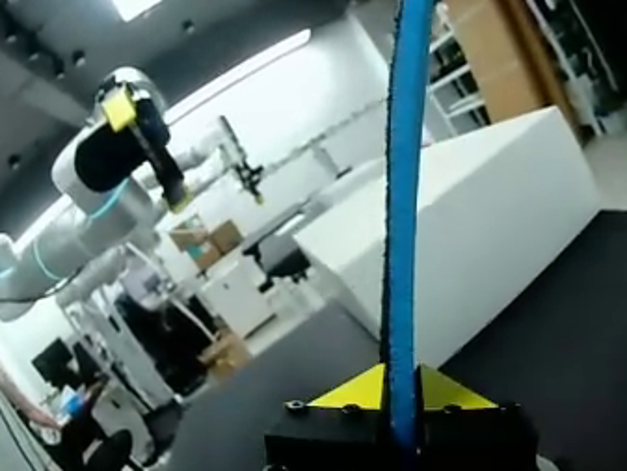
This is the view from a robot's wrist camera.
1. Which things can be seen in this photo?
In view are a gripper, a long blue strip, robot arms, a large white block-like object, dark surfaces, cardboard boxes, a chair and shelves.
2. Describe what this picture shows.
A tilted view of a workspace shows a gripper holding a long blue strip, with a white and black robot arm on the left and office furniture and boxes in the background.
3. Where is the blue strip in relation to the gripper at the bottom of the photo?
The blue strip is held upright between the gripper's yellow jaws.
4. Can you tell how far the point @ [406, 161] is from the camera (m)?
0.08 meters.
